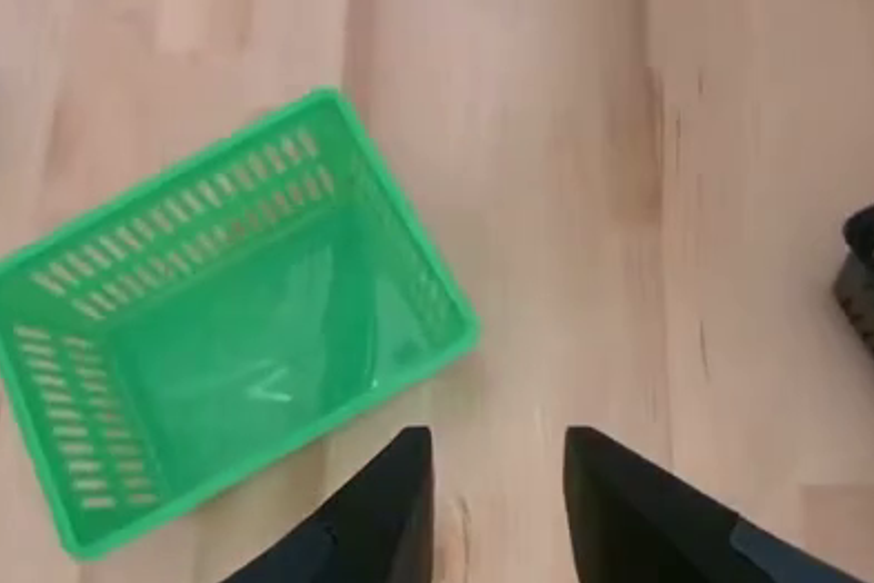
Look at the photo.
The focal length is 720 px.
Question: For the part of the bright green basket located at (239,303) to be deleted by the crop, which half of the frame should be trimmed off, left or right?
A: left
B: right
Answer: A

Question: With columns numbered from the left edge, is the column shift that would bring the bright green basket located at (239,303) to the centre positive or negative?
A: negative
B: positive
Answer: B

